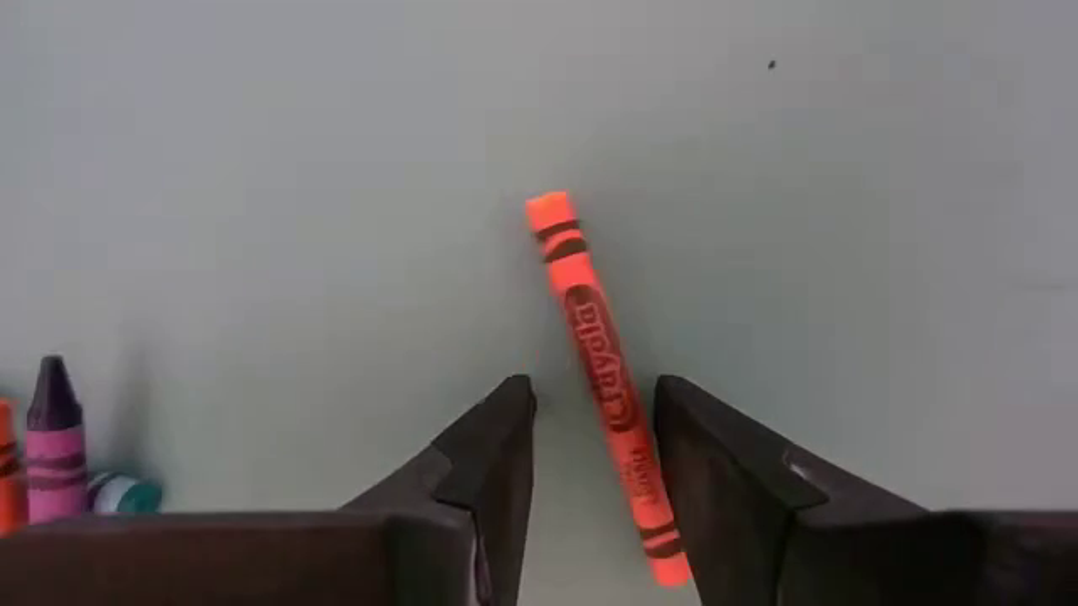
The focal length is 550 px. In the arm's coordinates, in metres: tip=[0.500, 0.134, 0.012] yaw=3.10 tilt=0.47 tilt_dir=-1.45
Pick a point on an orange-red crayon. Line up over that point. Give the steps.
Orange-red crayon: pixel (602, 371)
Where the gripper would land: (594, 403)
Offset right in the picture: about 0.002 m
Offset up in the picture: about 0.007 m
Picture right, in the arm's axes = (cos(yaw), sin(yaw)) = (cos(3.10), sin(3.10)) = (-0.999, 0.042)
Picture up, in the arm's axes = (-sin(yaw), cos(yaw)) = (-0.042, -0.999)
Move = offset right * picture right + offset up * picture up = 0.002 * (-0.999, 0.042) + 0.007 * (-0.042, -0.999) = (-0.002, -0.007) m
Goal = tip + move = (0.500, 0.134) + (-0.002, -0.007) = (0.498, 0.127) m
Distance to move = sqrt((-0.002)^2 + (-0.007)^2) = 0.007 m
Lined up before the move (within 0.02 m)? 0.007 < 0.02, so yes
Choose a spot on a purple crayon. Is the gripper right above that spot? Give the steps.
Purple crayon: pixel (54, 441)
Where the gripper would land: (594, 403)
Offset right in the picture: about -0.100 m
Offset up in the picture: about -0.006 m
Picture right, in the arm's axes = (cos(yaw), sin(yaw)) = (cos(3.10), sin(3.10)) = (-0.999, 0.042)
Picture up, in the arm's axes = (-sin(yaw), cos(yaw)) = (-0.042, -0.999)
Move = offset right * picture right + offset up * picture up = -0.100 * (-0.999, 0.042) + (-0.006) * (-0.042, -0.999) = (0.100, 0.002) m
Goal = tip + move = (0.500, 0.134) + (0.100, 0.002) = (0.600, 0.136) m
Distance to move = sqrt(0.100^2 + 0.002^2) = 0.100 m
Lined up (within 0.02 m)? 0.100 >= 0.02, so no
